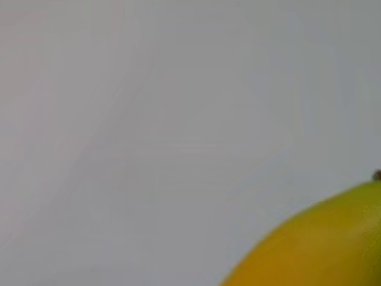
[request] Please report the distance between the lens and pixel 172,273. Round it. Reply in plain English.
[reply] The z-distance from the camera to pixel 172,273 is 0.32 metres.
[request] Can you tell how far pixel 229,92 is from the camera? Round it. Reply in plain English.
[reply] Pixel 229,92 has a depth from the camera of 0.41 metres.
[request] Give me the depth of pixel 256,189. Round it. Reply in plain English.
[reply] The z-distance from the camera to pixel 256,189 is 0.35 metres.
[request] Estimate how far from the lens pixel 219,175 is. Round it. Reply in plain English.
[reply] The range from the camera to pixel 219,175 is 0.36 metres.
[request] What's the depth of pixel 156,264 in this frame? Round it. Reply in plain English.
[reply] Measured from the camera, pixel 156,264 is 0.33 metres away.
[request] Estimate the real-world distance between pixel 229,92 and pixel 172,273. Round it. Reply in plain English.
[reply] Going straight from pixel 229,92 to pixel 172,273 covers 0.13 metres.
[request] Camera distance of pixel 325,89? Round it. Reply in plain English.
[reply] The distance from the camera to pixel 325,89 comes out to 0.39 metres.
